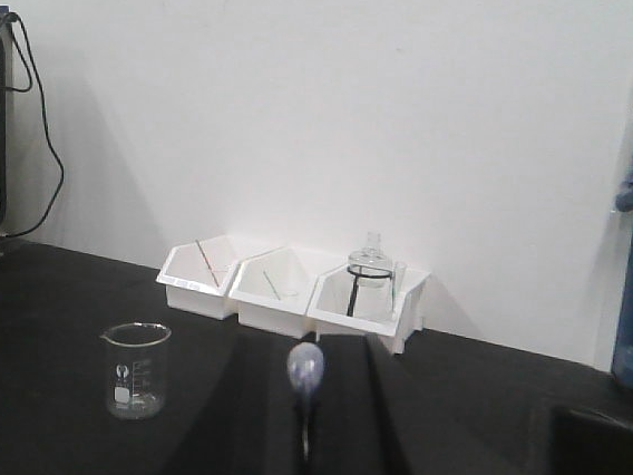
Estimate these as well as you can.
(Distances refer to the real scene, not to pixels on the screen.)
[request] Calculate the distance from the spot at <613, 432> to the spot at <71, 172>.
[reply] Approx. 129.9 centimeters.
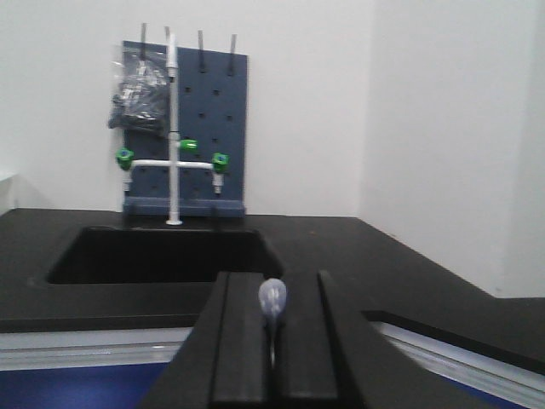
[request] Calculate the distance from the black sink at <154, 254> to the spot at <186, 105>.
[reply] Approx. 49.1 centimeters.
